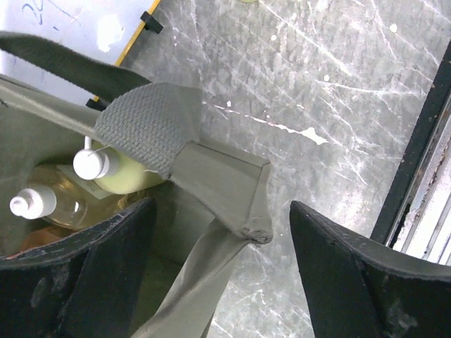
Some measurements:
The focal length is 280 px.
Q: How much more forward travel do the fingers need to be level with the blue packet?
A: can't see any blue packet
Q: What's the straight-line gap from fingertip to the yellow-green pump bottle?
A: 19.0cm
